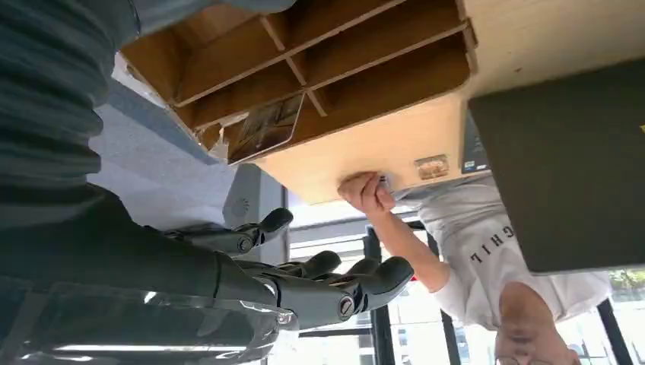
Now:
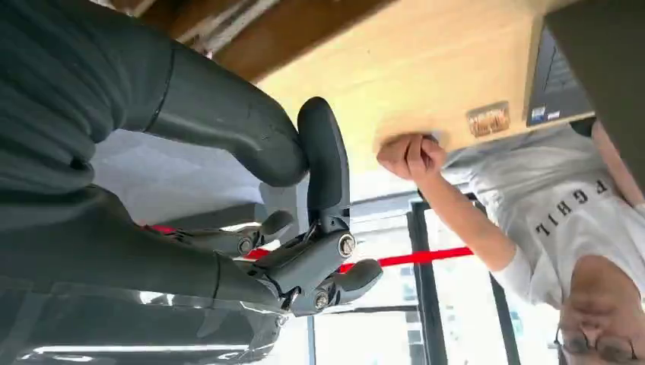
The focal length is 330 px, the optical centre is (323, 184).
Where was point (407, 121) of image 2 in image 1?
[365, 164]
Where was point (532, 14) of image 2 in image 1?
[461, 97]
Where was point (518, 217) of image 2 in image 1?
[456, 246]
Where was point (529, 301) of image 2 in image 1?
[466, 323]
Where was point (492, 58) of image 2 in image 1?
[432, 124]
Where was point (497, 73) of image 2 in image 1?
[437, 134]
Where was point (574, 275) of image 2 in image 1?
[501, 299]
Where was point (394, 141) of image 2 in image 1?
[355, 177]
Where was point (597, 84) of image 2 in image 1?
[496, 160]
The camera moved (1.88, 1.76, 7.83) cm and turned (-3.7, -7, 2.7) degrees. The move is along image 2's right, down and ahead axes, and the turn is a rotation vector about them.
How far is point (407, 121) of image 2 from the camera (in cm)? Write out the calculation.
Match in image 1: (365, 164)
Lens distortion: small
Without the rotation = (365, 164) rotated by (3.7, 7, -2.7) degrees = (406, 139)
Parallax in y = 139 - 121 = 18 px
Pixels from centre = 139 - 184 = -45 px
Depth = (focal length * move down - pixels from centre * move ahead) / parallax = (330 * 1.76 - (-45) * 7.83) / 18 = (580.8 - (-352.35)) / 18 = 933.15 / 18 = 51.8 cm
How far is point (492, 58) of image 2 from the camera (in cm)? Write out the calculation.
Match in image 1: (432, 124)
Lens distortion: small
Without the rotation = (432, 124) rotated by (3.7, 7, -2.7) degrees = (477, 92)
Parallax in y = 92 - 58 = 34 px
Pixels from centre = 92 - 184 = -92 px
Depth = (focal length * move down - pixels from centre * move ahead) / parallax = (330 * 1.76 - (-92) * 7.83) / 34 = (580.8 - (-720.36)) / 34 = 1301.16 / 34 = 38.3 cm
